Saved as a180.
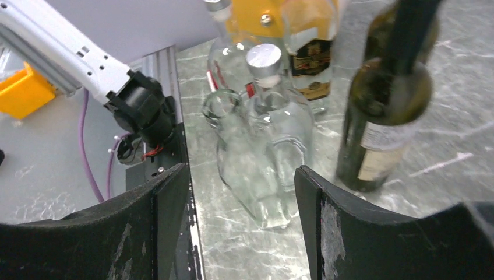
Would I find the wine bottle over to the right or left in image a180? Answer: Right.
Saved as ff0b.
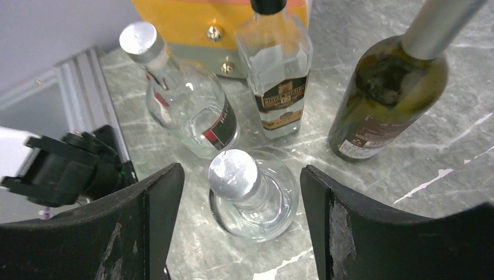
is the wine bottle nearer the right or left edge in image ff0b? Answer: Right.
